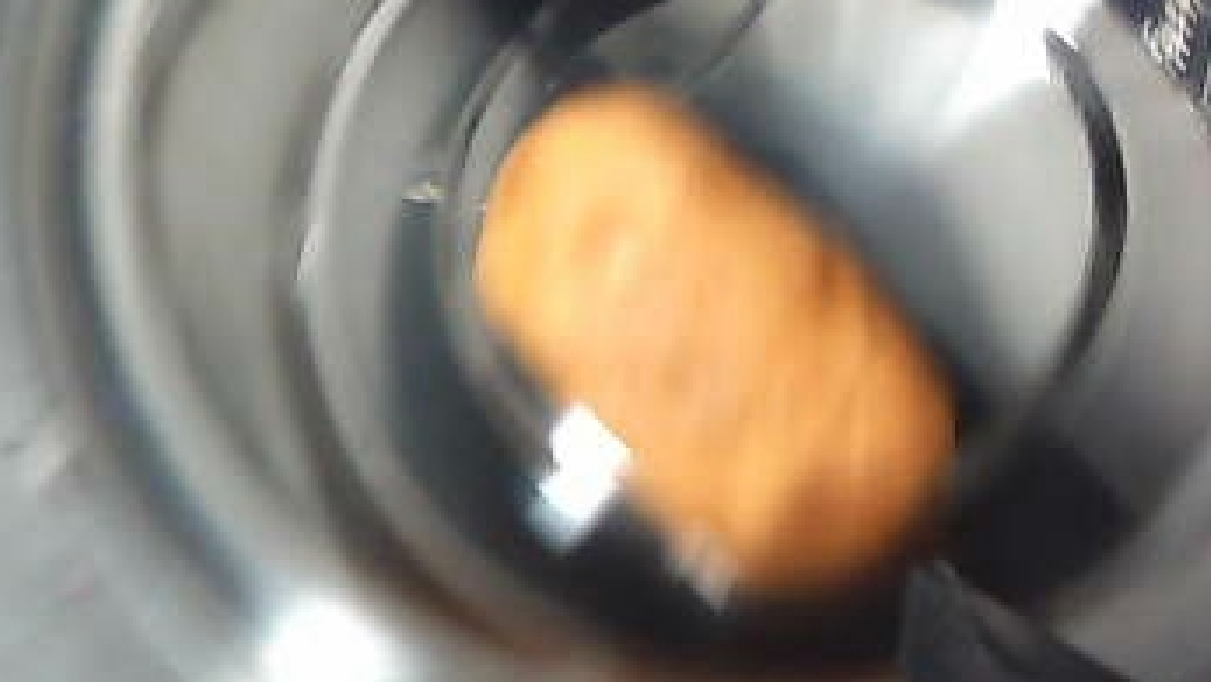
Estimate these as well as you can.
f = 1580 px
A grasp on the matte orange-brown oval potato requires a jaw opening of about 1.9 inches.
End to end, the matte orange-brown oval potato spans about 3.7 inches.
